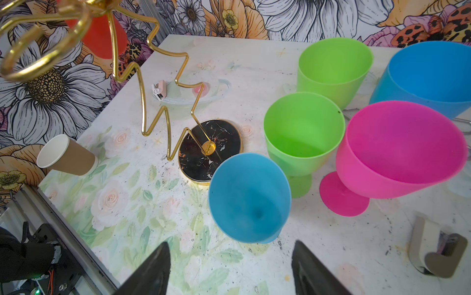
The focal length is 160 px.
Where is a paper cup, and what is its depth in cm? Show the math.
Pixel: (62, 155)
Endpoints: (65, 172), (71, 140)
Size in pixels = √((71 - 65)² + (172 - 140)²) = 33 px
Physical size ≈ 7.8 cm
Depth = focal length · physical size / size in pixels = 160 · 7.8 / 33 = 37.8 cm
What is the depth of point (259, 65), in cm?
48.5
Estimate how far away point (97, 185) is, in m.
0.443
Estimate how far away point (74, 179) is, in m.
0.477
